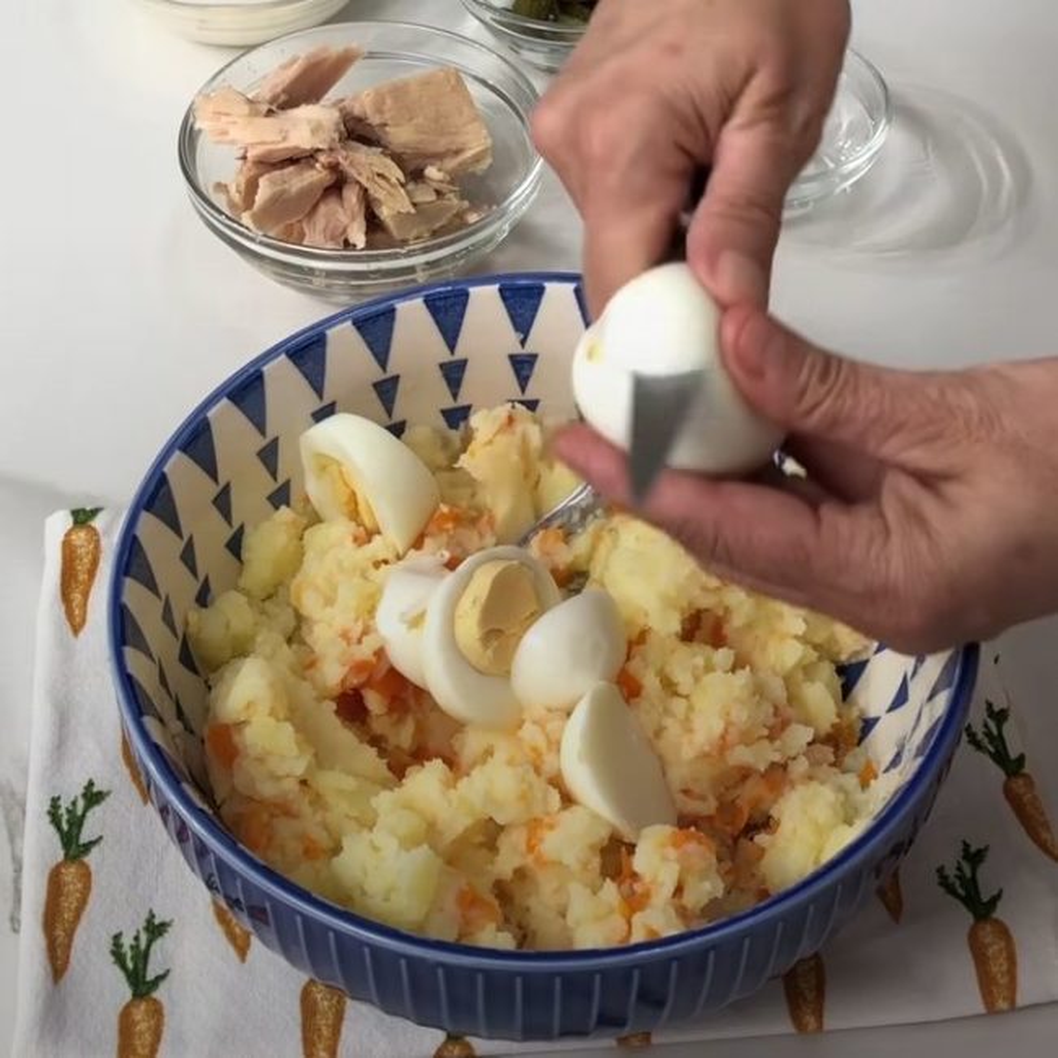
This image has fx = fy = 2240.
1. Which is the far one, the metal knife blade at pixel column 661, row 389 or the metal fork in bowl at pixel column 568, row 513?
Farther: the metal fork in bowl
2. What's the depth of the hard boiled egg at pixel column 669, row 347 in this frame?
The depth is 52.7 centimeters.
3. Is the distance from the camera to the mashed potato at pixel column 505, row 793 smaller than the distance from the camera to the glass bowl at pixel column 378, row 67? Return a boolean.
True
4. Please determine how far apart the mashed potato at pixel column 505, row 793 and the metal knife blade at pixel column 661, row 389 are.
Estimated: 13.0 centimeters.
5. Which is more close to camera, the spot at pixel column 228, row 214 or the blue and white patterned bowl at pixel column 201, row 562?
Pretty sure it's the blue and white patterned bowl at pixel column 201, row 562.
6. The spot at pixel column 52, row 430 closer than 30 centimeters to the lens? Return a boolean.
False
